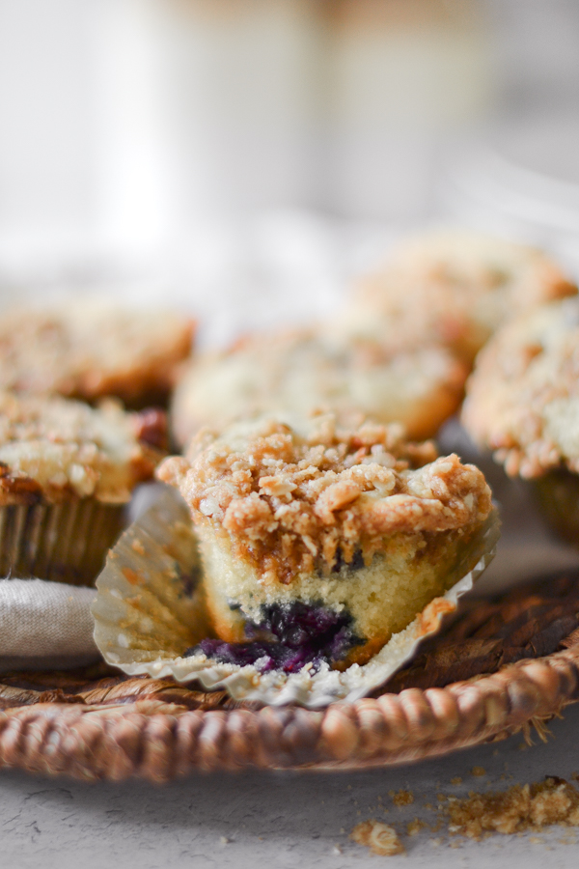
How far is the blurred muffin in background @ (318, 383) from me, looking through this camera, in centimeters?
35.2 centimeters, roughly.
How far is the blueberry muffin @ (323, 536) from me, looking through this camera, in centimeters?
25.7 centimeters, roughly.
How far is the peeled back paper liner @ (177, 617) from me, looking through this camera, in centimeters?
27.7 centimeters, roughly.
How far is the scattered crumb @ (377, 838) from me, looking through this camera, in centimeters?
24.1 centimeters, roughly.
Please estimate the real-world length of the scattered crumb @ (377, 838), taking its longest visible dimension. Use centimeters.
Probably 1.1 centimeters.
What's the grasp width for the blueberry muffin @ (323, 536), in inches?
2.5 inches wide.
